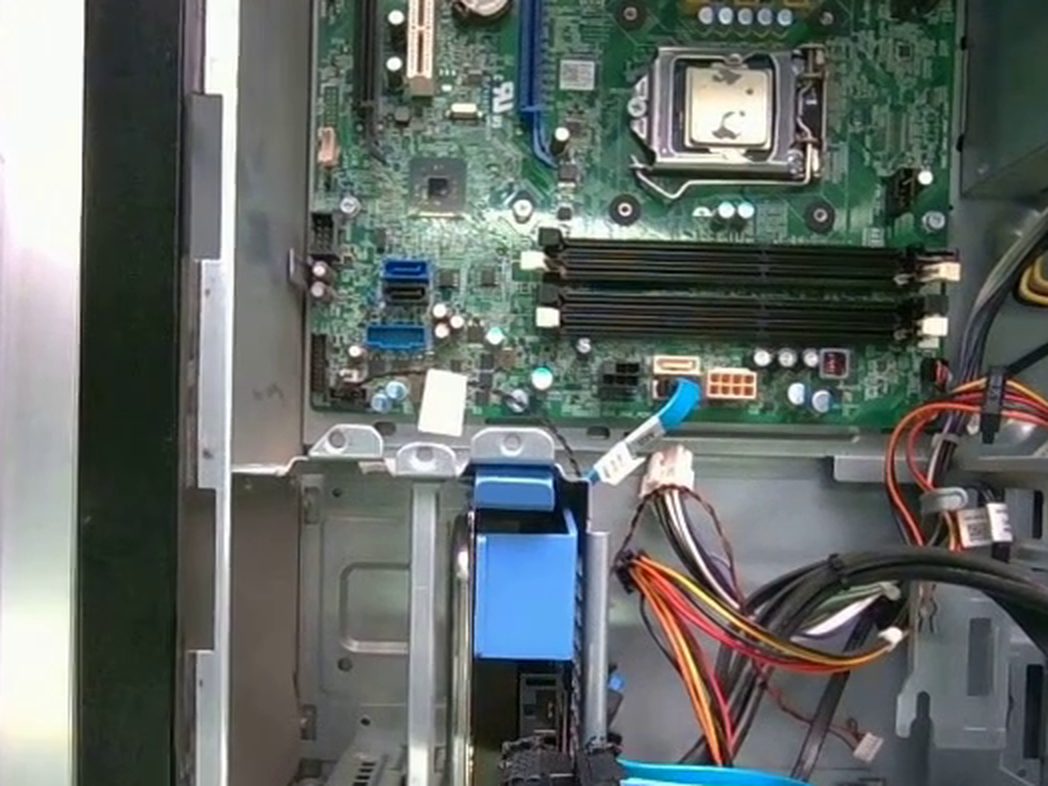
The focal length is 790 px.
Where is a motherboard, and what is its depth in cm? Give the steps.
Pixel: (589, 201)
Opposite edges: (313, 211), (949, 211)
Apparent span = 949 - 313 = 636 px
Physical span ≈ 24.8 cm
Distance = focal length · physical span / apparent span = 790 · 24.8 / 636 = 30.8 cm
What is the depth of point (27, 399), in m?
0.324
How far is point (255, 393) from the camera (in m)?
0.254
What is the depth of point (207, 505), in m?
0.157
